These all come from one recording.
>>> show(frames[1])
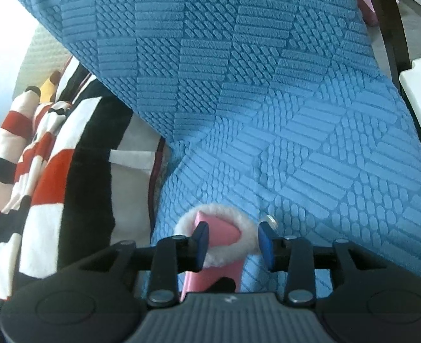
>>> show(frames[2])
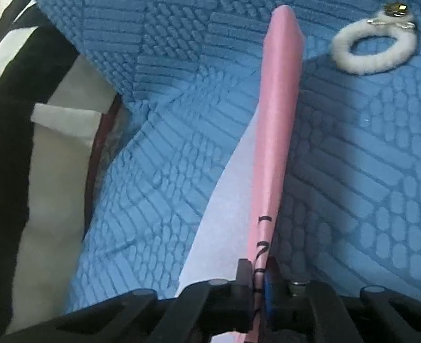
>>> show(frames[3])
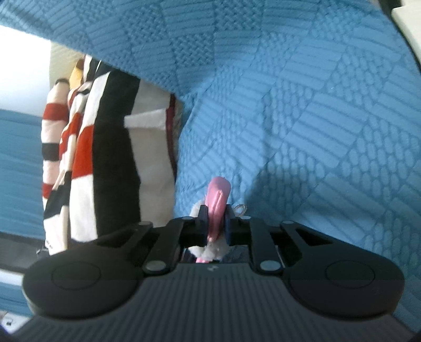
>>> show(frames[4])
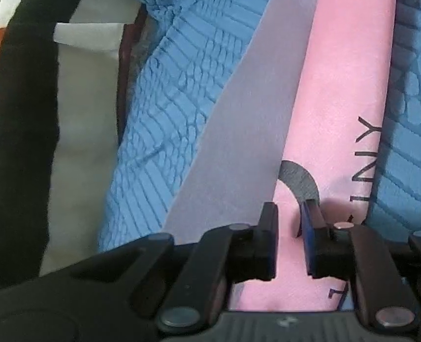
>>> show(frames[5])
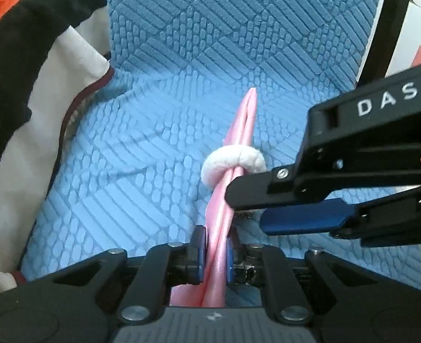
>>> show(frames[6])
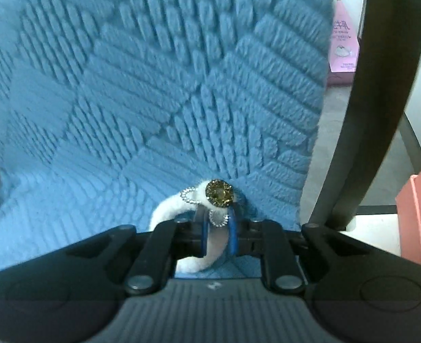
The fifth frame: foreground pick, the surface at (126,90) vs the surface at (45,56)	the surface at (45,56)
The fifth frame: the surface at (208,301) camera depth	11.7cm
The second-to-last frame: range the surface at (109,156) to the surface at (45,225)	9.3cm
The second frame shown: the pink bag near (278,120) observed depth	14.8cm
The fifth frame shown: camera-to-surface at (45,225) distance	20.2cm
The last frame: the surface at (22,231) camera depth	21.3cm
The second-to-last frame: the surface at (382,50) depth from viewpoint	30.9cm
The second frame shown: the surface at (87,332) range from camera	6.9cm
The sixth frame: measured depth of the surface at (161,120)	14.7cm
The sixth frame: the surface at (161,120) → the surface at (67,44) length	7.4cm
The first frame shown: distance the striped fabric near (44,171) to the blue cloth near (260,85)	38.8cm
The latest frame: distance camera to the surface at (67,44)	11.4cm
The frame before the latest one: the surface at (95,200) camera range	22.5cm
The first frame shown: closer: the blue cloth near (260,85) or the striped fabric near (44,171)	the blue cloth
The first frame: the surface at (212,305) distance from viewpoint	5.2cm
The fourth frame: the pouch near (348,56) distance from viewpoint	15.7cm
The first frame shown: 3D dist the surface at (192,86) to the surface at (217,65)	4.8cm
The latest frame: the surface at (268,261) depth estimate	6.7cm
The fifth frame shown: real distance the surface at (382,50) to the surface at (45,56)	43.3cm
